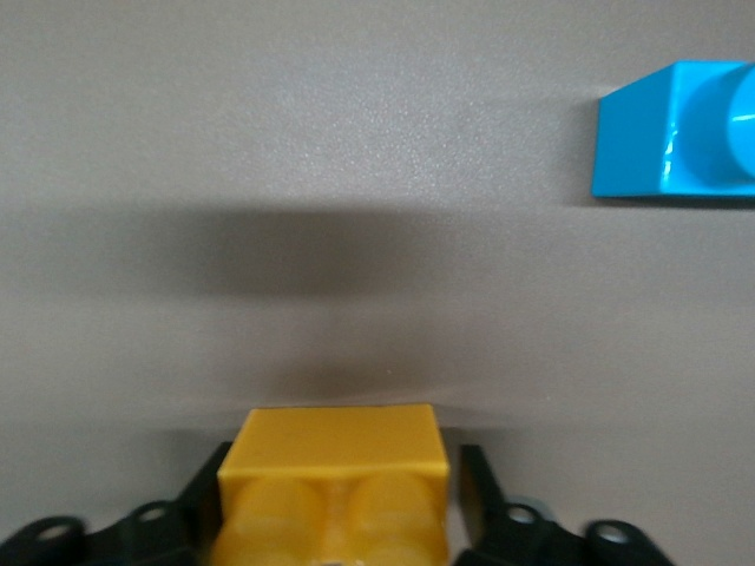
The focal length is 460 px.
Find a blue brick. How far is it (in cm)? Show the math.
Pixel: (677, 131)
Opposite edges: (673, 64), (673, 196)
Apparent size = 196 - 64 = 132 px
Actual size: about 3.0 cm
Distance = focal length * actual size / apparent size = 460 * 3.0 / 132 = 10.5 cm
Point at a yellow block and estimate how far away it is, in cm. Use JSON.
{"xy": [335, 488], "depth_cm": 12.1}
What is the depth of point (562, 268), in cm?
14.7
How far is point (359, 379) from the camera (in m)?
0.151
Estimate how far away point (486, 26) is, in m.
0.132
